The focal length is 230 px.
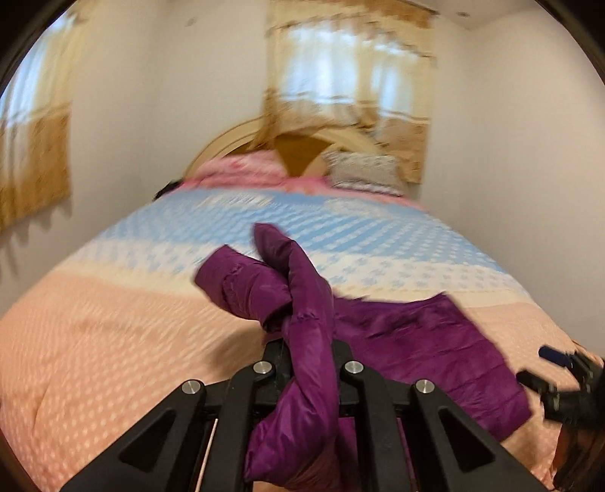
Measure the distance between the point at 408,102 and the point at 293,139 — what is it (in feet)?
3.44

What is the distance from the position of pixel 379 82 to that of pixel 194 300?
6.611ft

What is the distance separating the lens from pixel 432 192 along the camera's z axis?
183.0 centimetres

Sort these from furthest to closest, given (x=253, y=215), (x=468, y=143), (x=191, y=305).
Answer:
(x=468, y=143) > (x=253, y=215) > (x=191, y=305)

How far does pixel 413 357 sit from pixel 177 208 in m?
0.99

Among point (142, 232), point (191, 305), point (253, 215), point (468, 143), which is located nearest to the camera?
point (191, 305)

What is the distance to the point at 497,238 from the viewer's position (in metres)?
1.37

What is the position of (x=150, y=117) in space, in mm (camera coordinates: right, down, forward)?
(-1431, -1323, 1490)

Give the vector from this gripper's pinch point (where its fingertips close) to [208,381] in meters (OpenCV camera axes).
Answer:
(-0.123, 0.120, 0.121)

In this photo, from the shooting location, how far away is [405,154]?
5.586ft

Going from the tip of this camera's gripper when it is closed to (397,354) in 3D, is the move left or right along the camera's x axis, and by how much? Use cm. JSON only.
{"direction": "right", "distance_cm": 12.0}

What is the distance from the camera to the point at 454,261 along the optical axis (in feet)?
2.16

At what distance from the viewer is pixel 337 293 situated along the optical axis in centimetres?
45.9

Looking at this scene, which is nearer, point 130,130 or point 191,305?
point 191,305

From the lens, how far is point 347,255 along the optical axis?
0.62 meters

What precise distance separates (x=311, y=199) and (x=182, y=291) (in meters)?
0.87

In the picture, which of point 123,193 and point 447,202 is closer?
point 123,193

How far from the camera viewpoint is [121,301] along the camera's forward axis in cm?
34.5

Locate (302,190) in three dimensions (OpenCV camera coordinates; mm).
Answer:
(-17, -416, 1341)

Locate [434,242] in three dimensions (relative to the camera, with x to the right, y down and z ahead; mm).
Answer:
(498, -71, 797)

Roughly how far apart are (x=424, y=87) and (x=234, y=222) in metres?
1.96

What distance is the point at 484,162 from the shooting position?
1.41m

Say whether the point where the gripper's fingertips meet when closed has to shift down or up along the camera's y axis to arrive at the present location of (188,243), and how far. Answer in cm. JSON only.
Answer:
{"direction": "up", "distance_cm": 8.2}

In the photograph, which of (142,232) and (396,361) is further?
(142,232)

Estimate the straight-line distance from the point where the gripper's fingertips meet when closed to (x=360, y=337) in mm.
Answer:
195

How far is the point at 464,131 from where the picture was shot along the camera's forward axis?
5.029ft

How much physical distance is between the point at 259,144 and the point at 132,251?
4.633 feet
